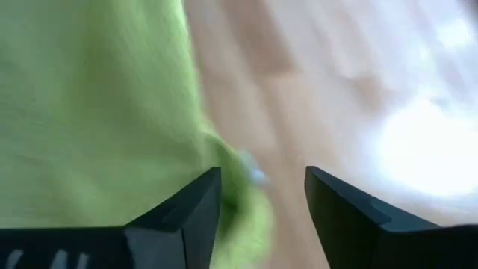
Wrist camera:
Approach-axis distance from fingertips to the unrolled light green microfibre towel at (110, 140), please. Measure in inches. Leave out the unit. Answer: 1.2
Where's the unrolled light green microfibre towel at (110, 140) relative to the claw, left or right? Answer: left
